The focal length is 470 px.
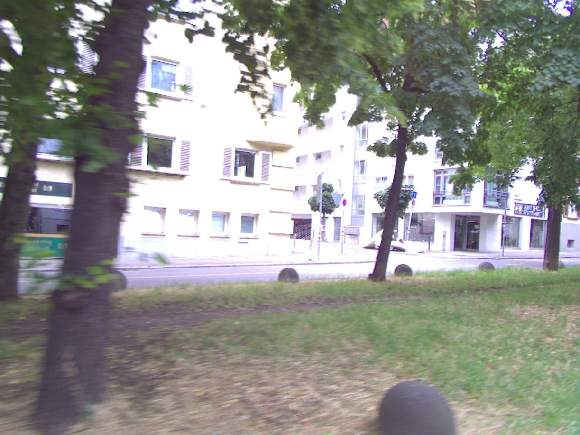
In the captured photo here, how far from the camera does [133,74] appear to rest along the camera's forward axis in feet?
9.42

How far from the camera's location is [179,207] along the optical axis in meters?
19.3

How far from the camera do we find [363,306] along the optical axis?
706 centimetres

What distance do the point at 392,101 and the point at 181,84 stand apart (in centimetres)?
204

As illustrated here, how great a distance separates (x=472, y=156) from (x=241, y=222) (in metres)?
11.3

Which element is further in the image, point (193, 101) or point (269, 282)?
point (269, 282)

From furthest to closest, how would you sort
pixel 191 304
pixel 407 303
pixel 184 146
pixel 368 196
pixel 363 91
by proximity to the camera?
pixel 368 196 → pixel 184 146 → pixel 407 303 → pixel 191 304 → pixel 363 91

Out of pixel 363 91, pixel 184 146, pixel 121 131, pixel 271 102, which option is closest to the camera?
pixel 121 131

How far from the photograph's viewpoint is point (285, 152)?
22.0m

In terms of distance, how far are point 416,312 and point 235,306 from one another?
8.49 ft

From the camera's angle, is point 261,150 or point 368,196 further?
point 368,196

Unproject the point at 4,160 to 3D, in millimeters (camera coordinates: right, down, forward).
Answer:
(-2143, -414, 3324)

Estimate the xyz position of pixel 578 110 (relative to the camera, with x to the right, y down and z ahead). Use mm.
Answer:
(6610, -2366, 11555)

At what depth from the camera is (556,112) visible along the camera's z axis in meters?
11.8

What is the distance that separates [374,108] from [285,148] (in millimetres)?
17947

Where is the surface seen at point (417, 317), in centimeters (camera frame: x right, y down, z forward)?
(168, 130, 645)

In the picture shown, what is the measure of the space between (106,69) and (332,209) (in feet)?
126

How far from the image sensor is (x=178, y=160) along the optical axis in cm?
1880

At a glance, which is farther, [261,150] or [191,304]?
[261,150]

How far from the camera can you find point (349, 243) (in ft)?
103

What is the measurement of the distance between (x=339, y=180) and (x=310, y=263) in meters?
25.3

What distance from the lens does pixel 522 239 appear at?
112 feet

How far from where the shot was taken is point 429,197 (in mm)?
31925
